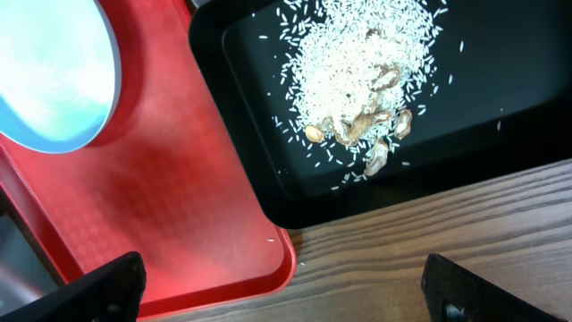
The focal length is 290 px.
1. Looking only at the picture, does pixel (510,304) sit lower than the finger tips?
yes
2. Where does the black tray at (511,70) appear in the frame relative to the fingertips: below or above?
above
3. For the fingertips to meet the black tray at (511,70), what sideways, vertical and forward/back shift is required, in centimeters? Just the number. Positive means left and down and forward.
-16.7, -4.4, +14.9
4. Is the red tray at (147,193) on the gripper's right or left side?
left
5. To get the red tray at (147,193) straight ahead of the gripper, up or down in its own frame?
down
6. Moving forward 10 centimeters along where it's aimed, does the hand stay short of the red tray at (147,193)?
yes
